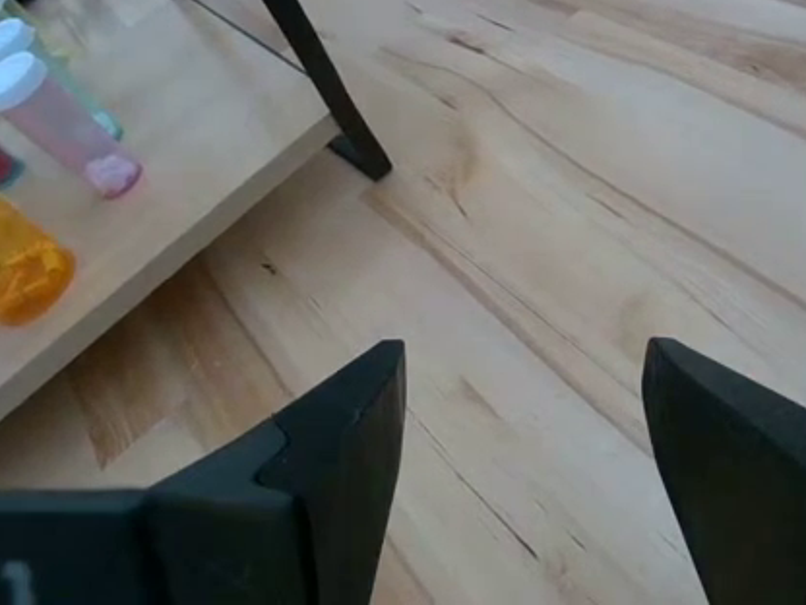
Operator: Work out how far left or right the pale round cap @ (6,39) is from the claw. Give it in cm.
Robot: left: 20.0
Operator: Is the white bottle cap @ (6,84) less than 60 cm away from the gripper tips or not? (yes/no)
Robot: Yes
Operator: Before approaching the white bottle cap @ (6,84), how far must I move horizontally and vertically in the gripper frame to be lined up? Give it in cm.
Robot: left: 18.2, then up: 3.4
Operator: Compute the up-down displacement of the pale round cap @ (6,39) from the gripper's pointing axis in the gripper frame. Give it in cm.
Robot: up: 4.9
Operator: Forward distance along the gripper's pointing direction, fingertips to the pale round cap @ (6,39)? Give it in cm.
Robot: 17.8
